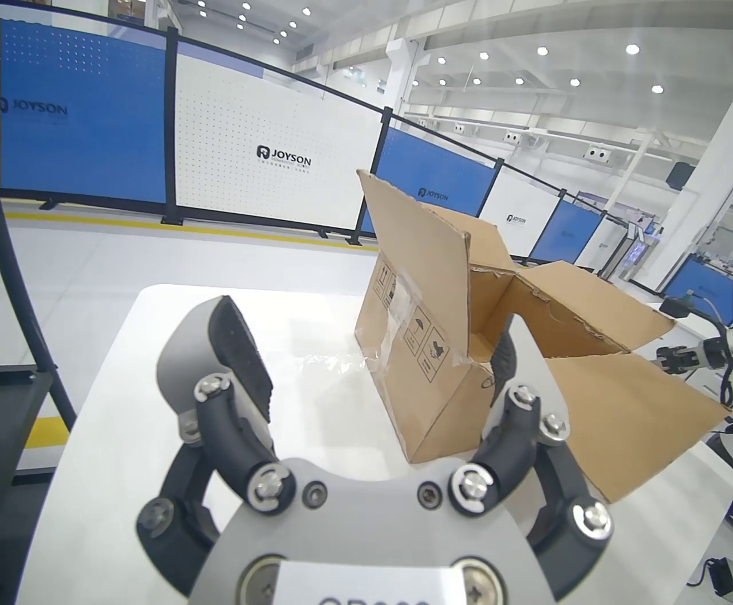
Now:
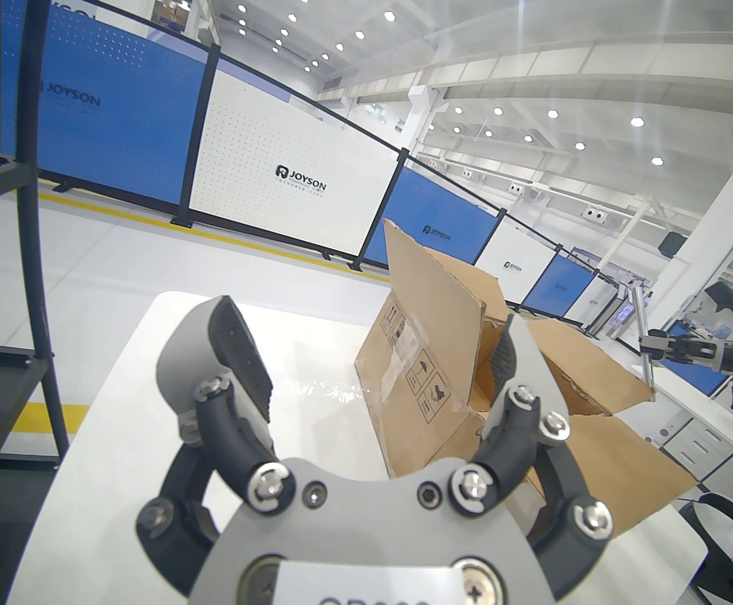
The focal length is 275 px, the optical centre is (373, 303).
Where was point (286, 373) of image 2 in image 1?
[284, 352]
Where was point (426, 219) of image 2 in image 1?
[421, 181]
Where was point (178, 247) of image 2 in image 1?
[173, 246]
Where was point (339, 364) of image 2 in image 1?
[339, 336]
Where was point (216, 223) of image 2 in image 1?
[205, 217]
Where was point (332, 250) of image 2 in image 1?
[327, 227]
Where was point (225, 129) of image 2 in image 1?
[198, 116]
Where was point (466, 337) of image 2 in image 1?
[455, 280]
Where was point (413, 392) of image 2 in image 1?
[412, 352]
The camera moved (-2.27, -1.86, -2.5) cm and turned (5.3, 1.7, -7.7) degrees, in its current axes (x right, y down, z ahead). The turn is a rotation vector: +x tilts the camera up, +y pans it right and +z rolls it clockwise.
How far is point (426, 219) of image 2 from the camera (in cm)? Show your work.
Same point in image 1: (421, 181)
Lens distortion: small
Corrected for the turn = (421, 181) rotated by (-5.3, -1.7, 7.7) degrees = (425, 217)
Disparity in y = 217 - 219 = -2 px, too small to triangulate
Depth by eye ~ 273.9 cm
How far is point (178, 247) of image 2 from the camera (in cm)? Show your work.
Same point in image 1: (173, 246)
Lens distortion: too large to triangulate
Depth by eye ~ 168.0 cm
